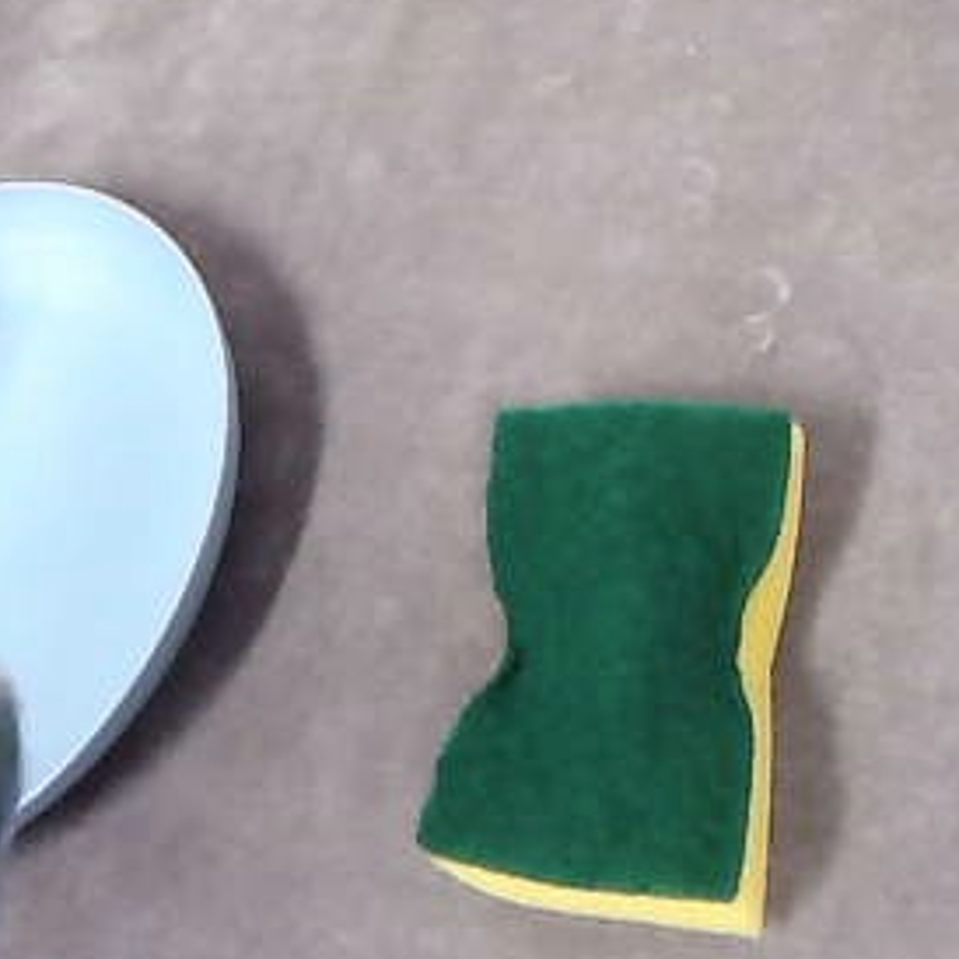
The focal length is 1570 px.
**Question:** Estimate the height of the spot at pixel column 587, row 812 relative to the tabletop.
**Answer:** Approximately 3.4cm.

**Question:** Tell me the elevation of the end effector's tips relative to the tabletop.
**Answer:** Approximately 19.8cm.

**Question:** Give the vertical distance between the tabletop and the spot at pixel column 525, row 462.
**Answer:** Approximately 3.5cm.

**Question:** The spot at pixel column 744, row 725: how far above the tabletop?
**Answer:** Approximately 2.5cm.

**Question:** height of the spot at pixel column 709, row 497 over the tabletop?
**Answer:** Approximately 3.3cm.

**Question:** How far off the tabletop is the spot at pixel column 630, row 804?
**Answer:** Approximately 3.4cm.

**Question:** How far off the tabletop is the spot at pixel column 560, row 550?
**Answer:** Approximately 3.4cm.

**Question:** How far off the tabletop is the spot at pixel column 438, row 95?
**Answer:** Approximately 0.0cm.

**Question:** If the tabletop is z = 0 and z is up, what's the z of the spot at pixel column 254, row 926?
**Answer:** Approximately 0.0cm.

